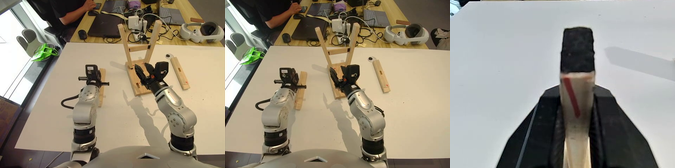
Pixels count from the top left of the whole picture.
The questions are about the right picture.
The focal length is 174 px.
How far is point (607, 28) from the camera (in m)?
0.324
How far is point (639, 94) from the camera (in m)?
0.218
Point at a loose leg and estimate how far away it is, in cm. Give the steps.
Location: (578, 97)
Opposite edges: (561, 105), (592, 106)
Apparent span = √((592 - 561)² + (106 - 105)²) = 31 px
Real span ≈ 1.3 cm
Depth = focal length · real span / apparent span = 174 · 1.3 / 31 = 7.3 cm
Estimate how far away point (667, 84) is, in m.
0.225
